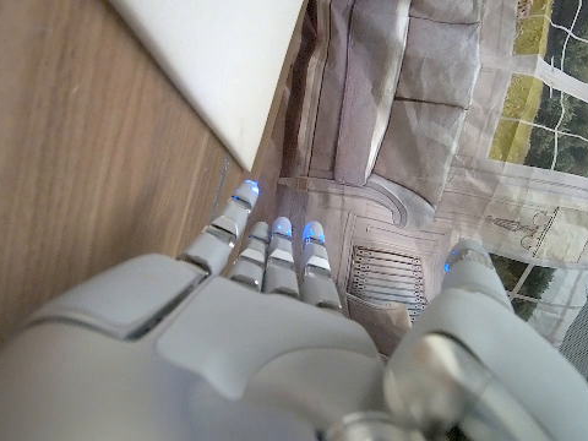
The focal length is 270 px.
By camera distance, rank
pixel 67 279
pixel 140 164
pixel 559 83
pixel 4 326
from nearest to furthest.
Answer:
pixel 4 326 → pixel 67 279 → pixel 140 164 → pixel 559 83

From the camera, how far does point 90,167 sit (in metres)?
0.143

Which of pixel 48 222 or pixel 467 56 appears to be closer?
pixel 48 222

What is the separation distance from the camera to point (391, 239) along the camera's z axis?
22.59 inches

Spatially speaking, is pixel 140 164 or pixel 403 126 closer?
pixel 140 164

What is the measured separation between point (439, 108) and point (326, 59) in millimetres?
248

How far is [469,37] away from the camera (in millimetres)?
550

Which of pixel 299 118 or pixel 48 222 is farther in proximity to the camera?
pixel 299 118

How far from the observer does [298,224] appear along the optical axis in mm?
573

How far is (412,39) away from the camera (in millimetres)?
551

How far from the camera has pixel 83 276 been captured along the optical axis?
0.162m

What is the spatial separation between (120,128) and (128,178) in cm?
2.9

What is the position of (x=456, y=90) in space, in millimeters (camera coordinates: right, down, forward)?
(324, -239, 530)

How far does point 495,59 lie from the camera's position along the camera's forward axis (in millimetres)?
521

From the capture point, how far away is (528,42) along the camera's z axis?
0.512 meters

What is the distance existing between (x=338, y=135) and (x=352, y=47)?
17.9 cm

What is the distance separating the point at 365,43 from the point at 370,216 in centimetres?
33.3

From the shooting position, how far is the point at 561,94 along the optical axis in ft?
1.708

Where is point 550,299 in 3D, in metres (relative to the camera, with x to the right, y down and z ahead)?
(0.600, 0.170, 0.593)

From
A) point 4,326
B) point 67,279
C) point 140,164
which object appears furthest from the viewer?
point 140,164

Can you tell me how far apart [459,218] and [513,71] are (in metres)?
0.278

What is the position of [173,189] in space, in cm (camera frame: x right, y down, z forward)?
(-9.7, -2.3, 23.2)

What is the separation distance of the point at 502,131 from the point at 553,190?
15.2cm
